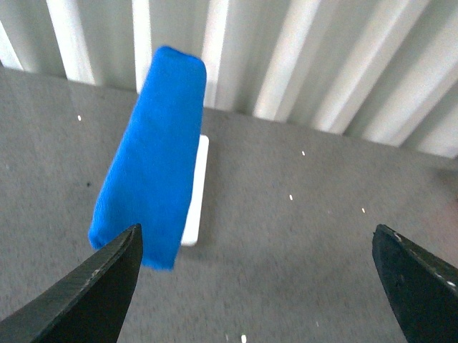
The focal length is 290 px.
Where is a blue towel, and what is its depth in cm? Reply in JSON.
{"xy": [147, 189], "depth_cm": 28.7}
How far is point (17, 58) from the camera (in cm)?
60.5
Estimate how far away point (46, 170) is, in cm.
46.7
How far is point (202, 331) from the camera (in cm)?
35.2
